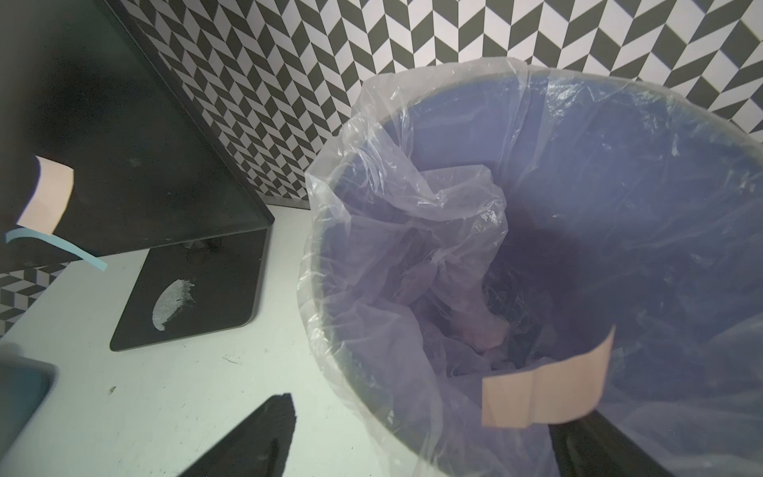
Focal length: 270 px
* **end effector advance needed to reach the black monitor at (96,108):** 0.134 m
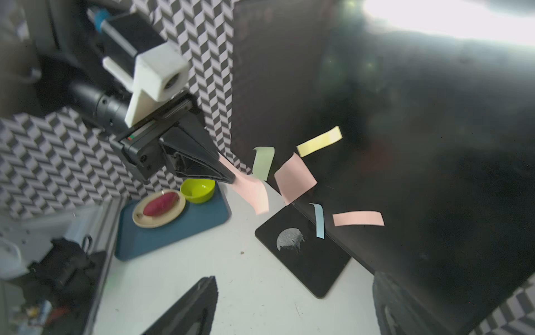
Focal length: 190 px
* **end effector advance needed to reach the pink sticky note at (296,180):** 0.258 m
